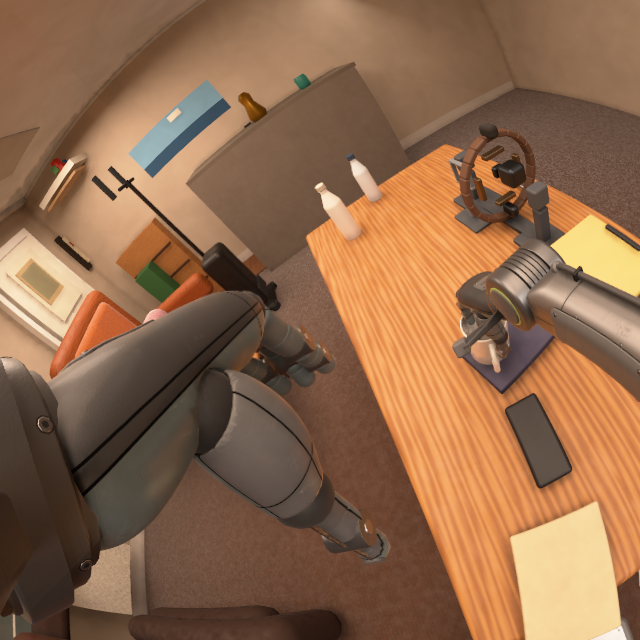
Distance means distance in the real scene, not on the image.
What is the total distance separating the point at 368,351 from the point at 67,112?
334.3 cm

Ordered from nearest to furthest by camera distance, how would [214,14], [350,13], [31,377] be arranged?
[31,377]
[214,14]
[350,13]

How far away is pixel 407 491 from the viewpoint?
122.4 cm

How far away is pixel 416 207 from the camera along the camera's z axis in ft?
3.382

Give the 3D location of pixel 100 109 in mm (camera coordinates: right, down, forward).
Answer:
(-2199, -2109, 2111)

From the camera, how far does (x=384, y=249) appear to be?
99.4 centimetres

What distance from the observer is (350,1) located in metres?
1.975

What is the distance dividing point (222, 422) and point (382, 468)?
148.2 centimetres

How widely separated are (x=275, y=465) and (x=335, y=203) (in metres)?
1.034

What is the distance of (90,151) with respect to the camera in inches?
92.21

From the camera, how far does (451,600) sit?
0.810 m

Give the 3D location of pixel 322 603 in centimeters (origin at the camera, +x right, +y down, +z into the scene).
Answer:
(1.2, 132.2, 105.0)

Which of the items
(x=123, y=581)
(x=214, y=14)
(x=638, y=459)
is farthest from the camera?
(x=214, y=14)

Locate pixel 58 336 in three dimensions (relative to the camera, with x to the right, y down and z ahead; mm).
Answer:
(-2359, 149, 2156)

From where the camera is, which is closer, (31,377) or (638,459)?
(31,377)

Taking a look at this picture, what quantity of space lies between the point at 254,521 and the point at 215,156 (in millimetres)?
2697

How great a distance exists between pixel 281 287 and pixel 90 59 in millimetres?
2665

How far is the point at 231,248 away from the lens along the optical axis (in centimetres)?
350.5

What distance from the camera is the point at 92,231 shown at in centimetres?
288.0

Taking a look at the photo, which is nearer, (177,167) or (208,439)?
(208,439)

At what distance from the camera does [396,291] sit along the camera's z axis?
0.855 m

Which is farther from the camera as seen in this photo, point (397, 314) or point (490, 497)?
point (397, 314)

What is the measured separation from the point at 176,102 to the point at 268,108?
92.9 centimetres
